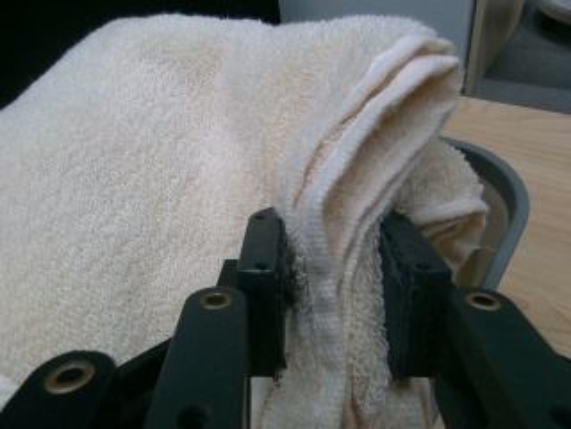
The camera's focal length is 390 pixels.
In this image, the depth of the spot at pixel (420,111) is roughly 77 millimetres.
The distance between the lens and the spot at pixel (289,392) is 73 millimetres.
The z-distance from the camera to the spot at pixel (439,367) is 72 millimetres.
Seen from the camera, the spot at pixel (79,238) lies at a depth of 96 millimetres.
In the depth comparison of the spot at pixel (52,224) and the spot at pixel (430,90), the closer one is the spot at pixel (430,90).
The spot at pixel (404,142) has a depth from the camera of 77 millimetres.
